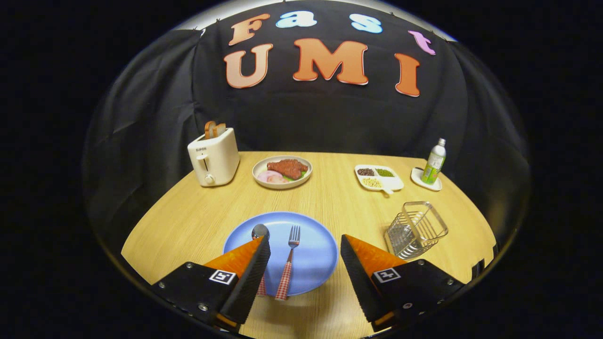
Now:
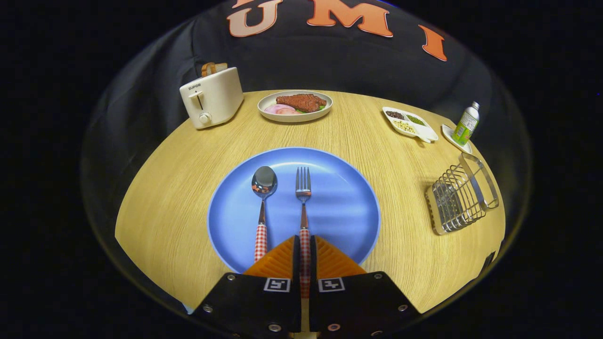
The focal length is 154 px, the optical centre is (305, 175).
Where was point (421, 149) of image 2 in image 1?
[385, 199]
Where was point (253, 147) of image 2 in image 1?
[250, 208]
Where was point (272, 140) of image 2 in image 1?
[264, 204]
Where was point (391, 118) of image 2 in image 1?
[360, 177]
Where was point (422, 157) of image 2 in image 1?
[385, 206]
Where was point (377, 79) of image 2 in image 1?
[353, 137]
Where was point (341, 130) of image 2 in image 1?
[318, 193]
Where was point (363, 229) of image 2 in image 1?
[329, 265]
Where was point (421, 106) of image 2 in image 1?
[395, 153]
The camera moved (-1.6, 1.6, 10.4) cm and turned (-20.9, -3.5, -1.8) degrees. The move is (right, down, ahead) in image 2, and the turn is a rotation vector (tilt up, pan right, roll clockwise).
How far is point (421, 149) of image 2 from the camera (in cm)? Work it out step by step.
In image 1: (385, 199)
Lens distortion: too large to triangulate
Depth: about 28.4 cm
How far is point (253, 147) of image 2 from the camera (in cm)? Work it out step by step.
In image 1: (250, 208)
Lens distortion: too large to triangulate
Depth: about 28.5 cm
